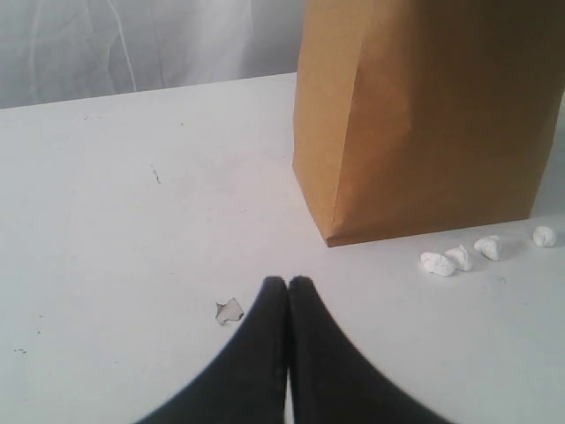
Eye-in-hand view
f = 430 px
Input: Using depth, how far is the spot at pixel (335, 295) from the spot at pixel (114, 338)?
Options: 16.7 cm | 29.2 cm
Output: 16.7 cm
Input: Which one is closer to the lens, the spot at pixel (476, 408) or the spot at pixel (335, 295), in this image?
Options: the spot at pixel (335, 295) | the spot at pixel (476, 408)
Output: the spot at pixel (476, 408)
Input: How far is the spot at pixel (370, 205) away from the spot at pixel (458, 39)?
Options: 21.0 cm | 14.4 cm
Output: 14.4 cm
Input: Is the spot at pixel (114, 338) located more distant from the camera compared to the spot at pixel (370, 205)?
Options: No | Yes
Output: No
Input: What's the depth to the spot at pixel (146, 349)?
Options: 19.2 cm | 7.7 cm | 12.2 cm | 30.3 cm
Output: 30.3 cm
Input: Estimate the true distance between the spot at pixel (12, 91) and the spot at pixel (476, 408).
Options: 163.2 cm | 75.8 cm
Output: 75.8 cm
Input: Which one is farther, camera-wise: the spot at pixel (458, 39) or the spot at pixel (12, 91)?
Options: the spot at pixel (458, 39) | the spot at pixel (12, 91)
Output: the spot at pixel (12, 91)
